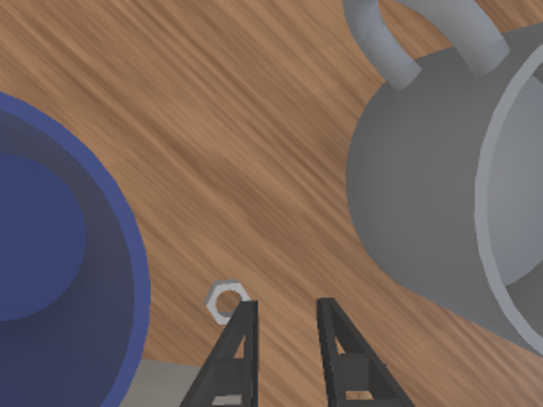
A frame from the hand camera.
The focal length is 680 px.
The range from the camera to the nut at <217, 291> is 0.214 meters.
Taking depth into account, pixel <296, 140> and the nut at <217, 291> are 0.055 meters apart.
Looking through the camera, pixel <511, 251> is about 0.240 meters away.
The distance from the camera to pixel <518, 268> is 0.241 meters.
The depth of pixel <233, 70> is 0.216 meters.
